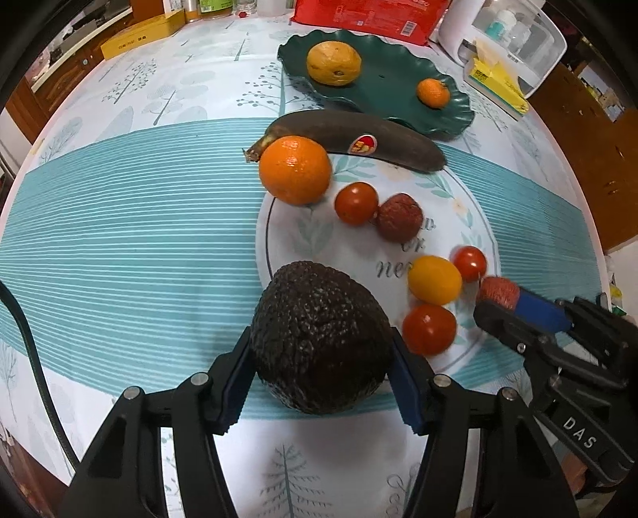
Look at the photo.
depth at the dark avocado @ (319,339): 8 cm
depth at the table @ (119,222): 14 cm
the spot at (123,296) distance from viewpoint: 13 cm
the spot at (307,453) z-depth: 12 cm
